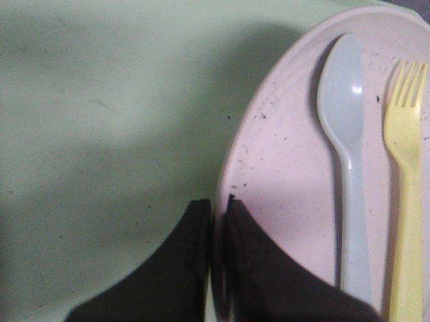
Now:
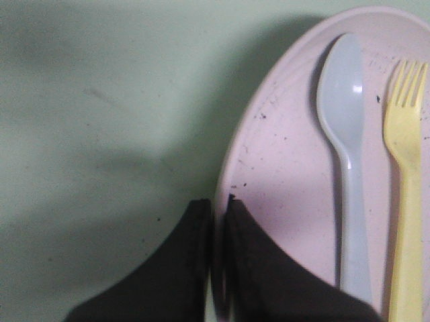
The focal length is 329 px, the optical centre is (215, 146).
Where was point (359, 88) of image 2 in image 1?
moved
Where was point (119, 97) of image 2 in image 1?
[116, 104]
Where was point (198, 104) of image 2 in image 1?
[182, 110]
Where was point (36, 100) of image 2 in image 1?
[47, 106]
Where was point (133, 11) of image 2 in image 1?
[126, 32]
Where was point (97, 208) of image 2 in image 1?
[98, 197]
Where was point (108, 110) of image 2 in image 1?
[106, 114]
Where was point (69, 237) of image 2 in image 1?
[75, 220]
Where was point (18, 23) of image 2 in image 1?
[31, 42]
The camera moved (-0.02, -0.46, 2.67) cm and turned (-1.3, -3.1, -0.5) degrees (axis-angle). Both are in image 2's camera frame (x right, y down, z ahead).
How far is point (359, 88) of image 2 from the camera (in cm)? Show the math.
Same point in image 1: it moved, so can't triangulate
Estimated depth ≈ 16.8 cm
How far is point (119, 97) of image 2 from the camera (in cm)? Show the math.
Same point in image 1: (116, 104)
Lens distortion: small
Without the rotation = (116, 104) rotated by (1.3, 3.1, 0.5) degrees = (135, 96)
Shift in x = 135 − 119 = 16 px
Pixels from centre = 135 − 215 = -80 px
Depth = (focal length × move right − pixels from centre × move ahead) / shift = (329 × (-0.02) − (-80) × 2.67) / 16 = (-6.58 − (-213.6)) / 16 = 207.02 / 16 = 12.9 cm
